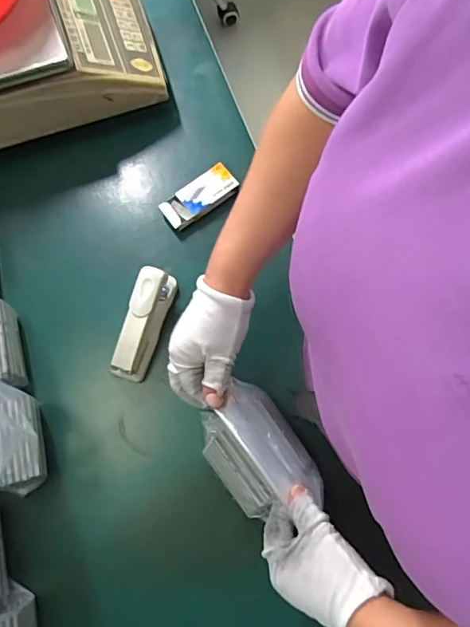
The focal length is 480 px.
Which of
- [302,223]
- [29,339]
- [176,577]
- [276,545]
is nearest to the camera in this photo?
[302,223]

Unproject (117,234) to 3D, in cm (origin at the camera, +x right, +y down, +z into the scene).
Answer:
(-13.9, -9.1, 58.6)

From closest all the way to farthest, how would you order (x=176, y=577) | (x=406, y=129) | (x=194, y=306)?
(x=406, y=129) < (x=194, y=306) < (x=176, y=577)

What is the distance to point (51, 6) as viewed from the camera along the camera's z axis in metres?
0.544

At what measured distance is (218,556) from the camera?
0.506 metres

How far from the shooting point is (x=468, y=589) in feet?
0.711

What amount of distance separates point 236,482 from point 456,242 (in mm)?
347

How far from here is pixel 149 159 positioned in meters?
0.600

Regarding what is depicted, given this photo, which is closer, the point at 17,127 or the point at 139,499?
the point at 139,499

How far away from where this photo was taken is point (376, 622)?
31.4 cm

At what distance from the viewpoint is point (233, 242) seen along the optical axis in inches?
15.73

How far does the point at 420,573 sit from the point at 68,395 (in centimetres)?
40.7

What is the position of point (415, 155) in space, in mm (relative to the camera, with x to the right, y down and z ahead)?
(81, -69, 215)

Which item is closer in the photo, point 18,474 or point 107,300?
point 18,474

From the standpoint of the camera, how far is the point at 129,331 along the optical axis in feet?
1.640

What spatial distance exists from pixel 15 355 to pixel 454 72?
0.461 meters

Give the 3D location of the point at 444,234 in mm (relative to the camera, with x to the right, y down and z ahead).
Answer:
(89, -32, 201)

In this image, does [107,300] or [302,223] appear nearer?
[302,223]

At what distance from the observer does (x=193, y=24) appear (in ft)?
2.183

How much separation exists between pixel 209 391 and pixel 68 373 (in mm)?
200

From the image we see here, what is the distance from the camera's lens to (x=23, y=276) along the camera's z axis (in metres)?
0.573

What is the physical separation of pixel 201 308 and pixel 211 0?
1.444m

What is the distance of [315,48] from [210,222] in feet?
0.843
